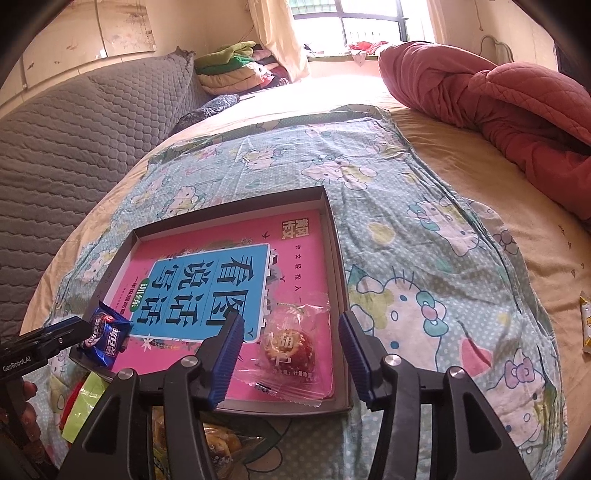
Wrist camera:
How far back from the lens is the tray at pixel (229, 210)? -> Maybe 275 mm.
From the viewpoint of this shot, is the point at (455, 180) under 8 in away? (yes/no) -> No.
